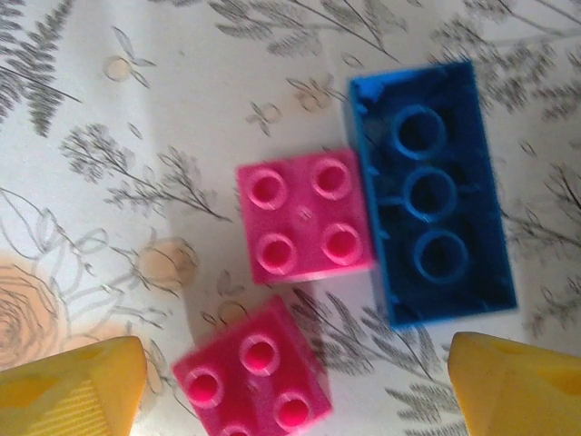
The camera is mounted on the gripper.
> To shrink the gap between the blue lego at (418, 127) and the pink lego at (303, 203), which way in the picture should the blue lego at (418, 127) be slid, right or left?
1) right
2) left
2
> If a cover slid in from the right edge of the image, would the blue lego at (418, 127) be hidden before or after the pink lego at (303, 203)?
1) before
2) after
1
